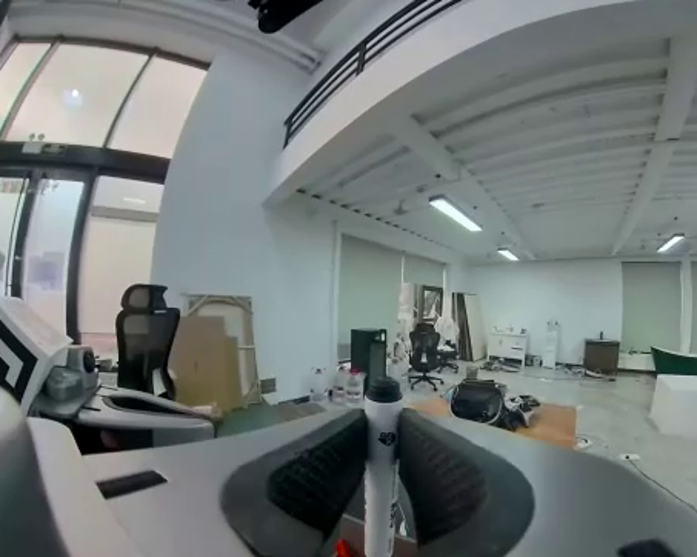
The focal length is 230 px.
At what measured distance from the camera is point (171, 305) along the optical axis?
2.358 meters

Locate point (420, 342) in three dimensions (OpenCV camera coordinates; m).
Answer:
(1.296, 1.157, 3.957)

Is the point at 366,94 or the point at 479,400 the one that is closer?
the point at 479,400

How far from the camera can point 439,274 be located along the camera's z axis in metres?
5.797

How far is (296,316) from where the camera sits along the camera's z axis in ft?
10.779

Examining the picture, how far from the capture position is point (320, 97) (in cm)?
244.2

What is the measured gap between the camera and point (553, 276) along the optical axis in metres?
4.397

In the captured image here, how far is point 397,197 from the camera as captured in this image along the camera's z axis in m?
3.178

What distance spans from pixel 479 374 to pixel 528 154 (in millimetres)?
4328

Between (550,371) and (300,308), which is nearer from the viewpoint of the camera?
(300,308)

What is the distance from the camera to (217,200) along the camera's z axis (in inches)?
106.23

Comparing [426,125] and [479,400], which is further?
[426,125]

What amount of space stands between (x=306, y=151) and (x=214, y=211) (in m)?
1.426

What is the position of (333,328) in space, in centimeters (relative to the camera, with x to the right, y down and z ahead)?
(-25.2, 78.9, 364.1)

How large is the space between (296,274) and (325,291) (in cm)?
54.6

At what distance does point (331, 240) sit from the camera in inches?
146.70

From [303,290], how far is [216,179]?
1.870 m

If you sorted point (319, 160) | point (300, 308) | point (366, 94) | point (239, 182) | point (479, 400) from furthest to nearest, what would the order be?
point (300, 308), point (239, 182), point (319, 160), point (366, 94), point (479, 400)

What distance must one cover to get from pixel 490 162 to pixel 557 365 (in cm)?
525.5

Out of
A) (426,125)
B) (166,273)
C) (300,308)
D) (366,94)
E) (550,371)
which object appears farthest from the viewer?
(550,371)

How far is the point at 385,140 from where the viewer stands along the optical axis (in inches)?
79.50

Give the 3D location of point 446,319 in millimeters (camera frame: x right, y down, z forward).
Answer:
(2384, 984, 5256)

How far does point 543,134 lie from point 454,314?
4.914 meters
